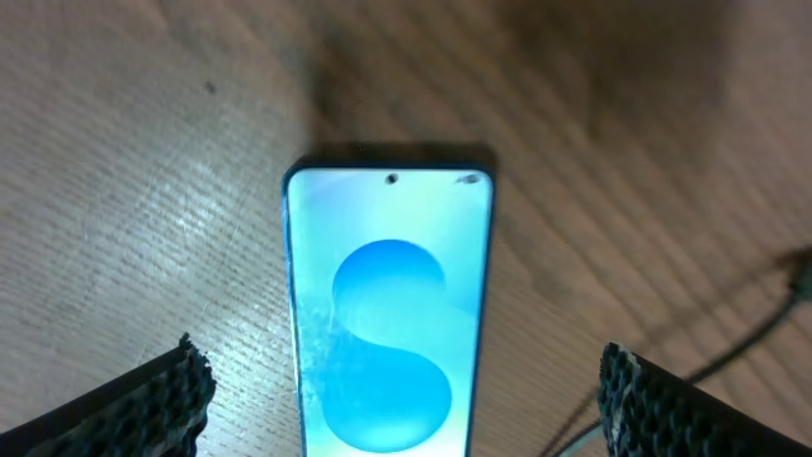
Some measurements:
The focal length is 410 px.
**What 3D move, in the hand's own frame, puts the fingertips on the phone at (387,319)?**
left 0.008 metres, down 0.031 metres, forward 0.059 metres

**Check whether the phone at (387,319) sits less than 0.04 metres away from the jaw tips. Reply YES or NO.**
NO

